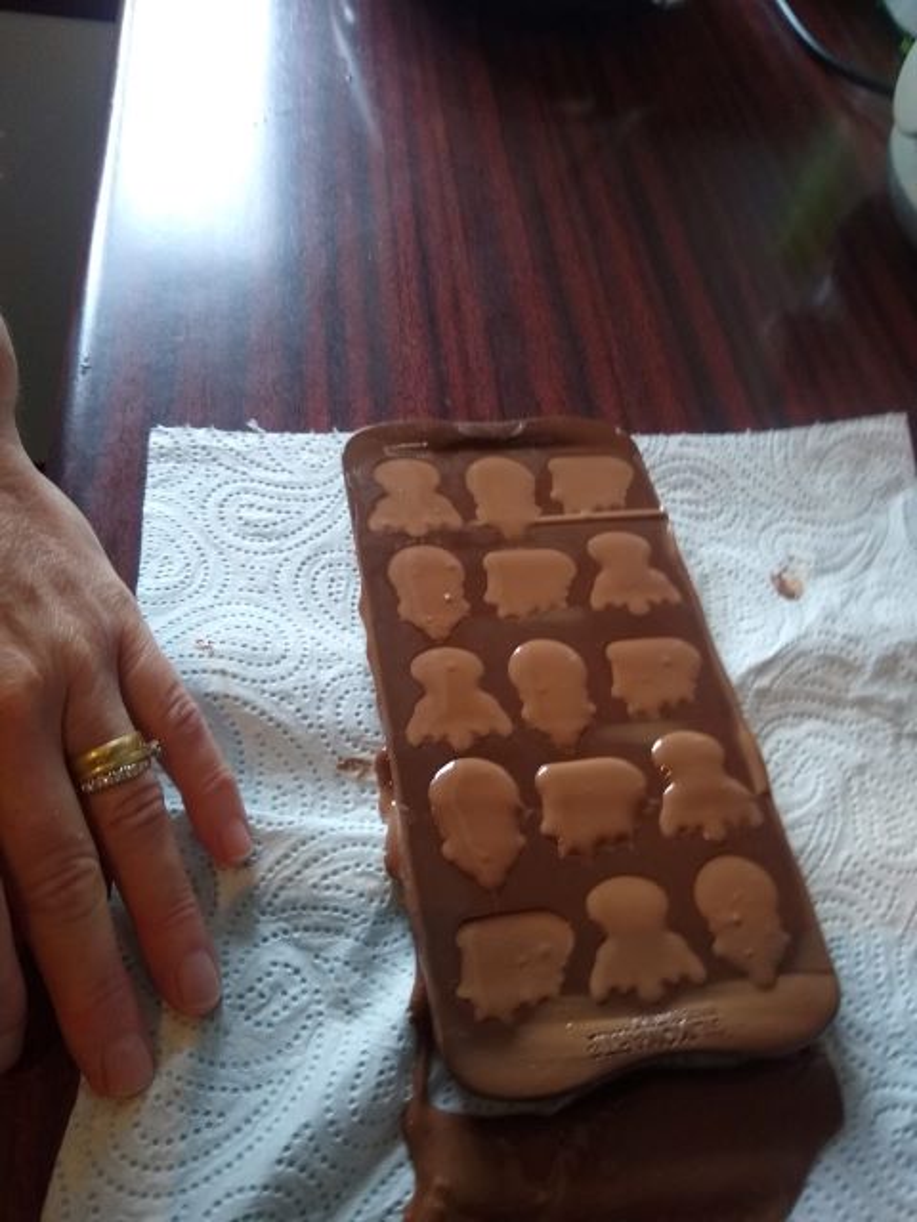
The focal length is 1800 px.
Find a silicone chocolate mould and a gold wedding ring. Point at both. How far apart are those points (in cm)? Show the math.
Silicone chocolate mould: pixel (568, 768), depth ≈ 47.7 cm
Gold wedding ring: pixel (113, 762), depth ≈ 45.9 cm
Difference across the image ≈ 11.7 cm
Depth difference = 47.7 − 45.9 = 1.8 cm
Distance = √(difference across the image² + depth difference²) = √(11.7² + 1.8²) = 11.8 cm
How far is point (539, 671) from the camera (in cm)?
49.5
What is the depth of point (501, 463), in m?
0.543
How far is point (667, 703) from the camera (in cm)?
49.7
